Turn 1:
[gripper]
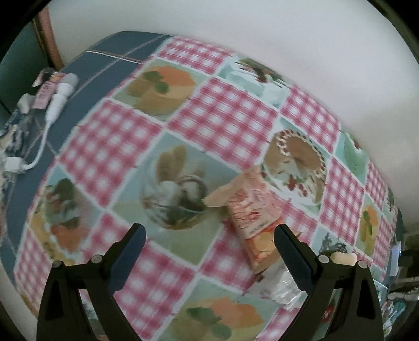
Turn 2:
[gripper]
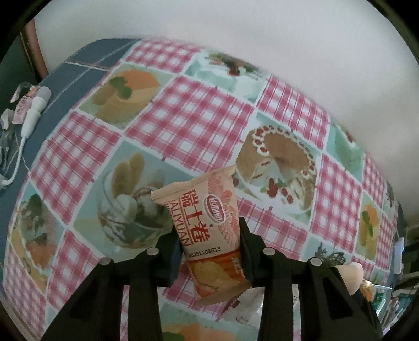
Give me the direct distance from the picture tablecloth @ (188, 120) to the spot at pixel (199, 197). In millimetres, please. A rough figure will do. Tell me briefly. Around 120 millimeters.
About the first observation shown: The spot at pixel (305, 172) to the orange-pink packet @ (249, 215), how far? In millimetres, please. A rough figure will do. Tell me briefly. 130 millimeters
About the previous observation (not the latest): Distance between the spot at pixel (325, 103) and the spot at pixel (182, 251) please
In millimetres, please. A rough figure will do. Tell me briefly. Best guess: 373 millimeters.
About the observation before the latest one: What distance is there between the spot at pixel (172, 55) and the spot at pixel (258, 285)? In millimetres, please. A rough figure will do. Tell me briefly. Just about 378 millimeters.
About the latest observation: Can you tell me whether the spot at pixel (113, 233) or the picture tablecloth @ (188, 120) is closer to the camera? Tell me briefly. The spot at pixel (113, 233), it seems.
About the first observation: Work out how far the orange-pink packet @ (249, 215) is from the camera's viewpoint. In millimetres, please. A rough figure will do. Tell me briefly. It's about 141 millimeters away.
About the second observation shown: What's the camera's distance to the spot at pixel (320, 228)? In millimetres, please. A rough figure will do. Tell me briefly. It's 163 millimeters away.
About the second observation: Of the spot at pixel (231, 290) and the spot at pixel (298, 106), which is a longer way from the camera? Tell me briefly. The spot at pixel (298, 106) is farther.
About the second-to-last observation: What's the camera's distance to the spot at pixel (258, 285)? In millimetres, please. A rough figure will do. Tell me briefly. Maybe 151 millimeters.
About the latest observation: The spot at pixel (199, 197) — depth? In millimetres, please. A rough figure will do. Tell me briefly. 95 millimeters from the camera.
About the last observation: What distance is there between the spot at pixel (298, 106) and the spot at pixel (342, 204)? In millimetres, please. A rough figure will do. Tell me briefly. About 166 millimeters apart.
